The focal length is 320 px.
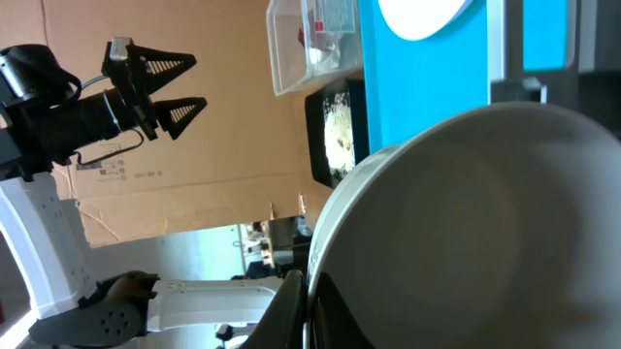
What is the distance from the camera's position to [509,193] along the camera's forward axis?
0.136m

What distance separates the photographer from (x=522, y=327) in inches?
5.71

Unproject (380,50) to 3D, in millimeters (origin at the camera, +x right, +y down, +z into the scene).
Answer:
(98, -164, 421)

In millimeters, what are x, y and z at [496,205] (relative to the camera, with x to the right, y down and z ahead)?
(84, 14, 139)

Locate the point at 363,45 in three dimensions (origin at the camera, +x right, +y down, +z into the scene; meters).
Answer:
(0.078, -0.179, 0.439)

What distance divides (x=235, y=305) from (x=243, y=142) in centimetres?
64.2

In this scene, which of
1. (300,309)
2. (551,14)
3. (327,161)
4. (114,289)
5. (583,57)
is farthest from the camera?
(327,161)

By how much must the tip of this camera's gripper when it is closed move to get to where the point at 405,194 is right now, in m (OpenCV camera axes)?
(0.040, -0.026, 0.035)

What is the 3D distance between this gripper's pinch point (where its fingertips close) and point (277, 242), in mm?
3673

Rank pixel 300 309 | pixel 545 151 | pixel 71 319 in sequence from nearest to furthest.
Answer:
pixel 300 309 → pixel 545 151 → pixel 71 319

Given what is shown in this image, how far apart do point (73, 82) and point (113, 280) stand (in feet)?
0.922

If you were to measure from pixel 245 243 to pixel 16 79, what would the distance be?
3.430m

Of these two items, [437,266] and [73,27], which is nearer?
[437,266]

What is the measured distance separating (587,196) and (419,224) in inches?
2.50

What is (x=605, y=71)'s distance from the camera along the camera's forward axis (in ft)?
0.455

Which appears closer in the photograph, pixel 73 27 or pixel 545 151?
pixel 545 151

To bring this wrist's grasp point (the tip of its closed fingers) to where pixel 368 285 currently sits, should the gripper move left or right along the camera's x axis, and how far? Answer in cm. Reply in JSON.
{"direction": "right", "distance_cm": 2.6}

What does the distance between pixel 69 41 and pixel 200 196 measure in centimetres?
56.2

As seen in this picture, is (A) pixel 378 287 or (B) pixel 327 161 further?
(B) pixel 327 161

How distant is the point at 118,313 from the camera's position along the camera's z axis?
0.411 meters

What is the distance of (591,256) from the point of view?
128mm

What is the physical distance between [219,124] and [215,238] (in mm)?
2796

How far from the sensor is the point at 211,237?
352.4 centimetres

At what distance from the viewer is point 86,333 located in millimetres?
403

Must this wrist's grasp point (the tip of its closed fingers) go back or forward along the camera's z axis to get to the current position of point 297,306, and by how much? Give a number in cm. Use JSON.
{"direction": "back", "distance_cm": 2.4}

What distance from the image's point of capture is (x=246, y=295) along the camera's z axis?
18.71 inches

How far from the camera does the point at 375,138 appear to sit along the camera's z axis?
0.455 metres
